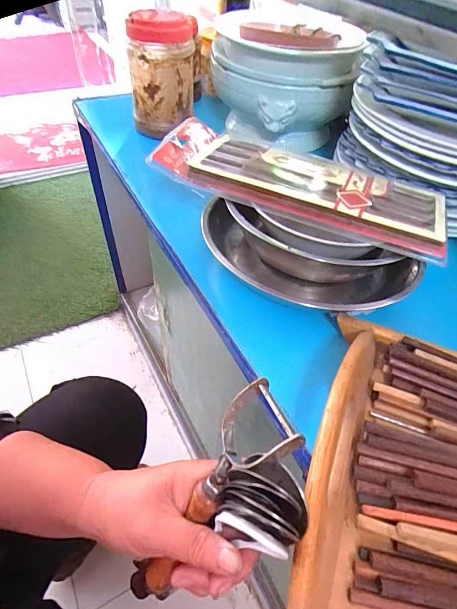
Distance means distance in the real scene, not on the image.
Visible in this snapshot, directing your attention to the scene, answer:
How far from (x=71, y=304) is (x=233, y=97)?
0.868 meters

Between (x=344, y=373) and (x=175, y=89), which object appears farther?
(x=175, y=89)

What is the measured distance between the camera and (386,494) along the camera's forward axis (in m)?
0.240

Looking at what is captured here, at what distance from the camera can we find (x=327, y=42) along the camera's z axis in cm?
50.8

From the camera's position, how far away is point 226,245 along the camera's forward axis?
1.371 feet

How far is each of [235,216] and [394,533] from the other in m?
0.278

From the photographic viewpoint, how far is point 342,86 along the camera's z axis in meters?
0.500

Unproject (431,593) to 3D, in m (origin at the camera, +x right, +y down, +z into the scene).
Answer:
(0.116, 0.165, 0.209)

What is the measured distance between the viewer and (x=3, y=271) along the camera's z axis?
4.199 feet

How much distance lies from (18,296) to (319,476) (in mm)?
1230

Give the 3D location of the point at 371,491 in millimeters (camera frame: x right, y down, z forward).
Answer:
(94, 123, 241)

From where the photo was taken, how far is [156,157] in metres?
0.383

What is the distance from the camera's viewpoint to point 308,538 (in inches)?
7.97

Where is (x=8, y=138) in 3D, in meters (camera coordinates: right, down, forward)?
(-1.135, -0.855, 1.893)

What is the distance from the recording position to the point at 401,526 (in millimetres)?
221

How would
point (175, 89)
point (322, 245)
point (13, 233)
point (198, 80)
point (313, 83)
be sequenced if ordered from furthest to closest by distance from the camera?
point (13, 233)
point (198, 80)
point (175, 89)
point (313, 83)
point (322, 245)

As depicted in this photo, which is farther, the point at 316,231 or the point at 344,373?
the point at 316,231

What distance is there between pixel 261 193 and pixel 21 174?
5.670 feet

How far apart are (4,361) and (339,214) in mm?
1059

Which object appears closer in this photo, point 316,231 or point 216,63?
point 316,231

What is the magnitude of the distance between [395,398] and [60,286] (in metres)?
1.187

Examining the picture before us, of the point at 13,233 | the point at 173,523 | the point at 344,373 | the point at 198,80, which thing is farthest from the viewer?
the point at 13,233

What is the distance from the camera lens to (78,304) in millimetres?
1174
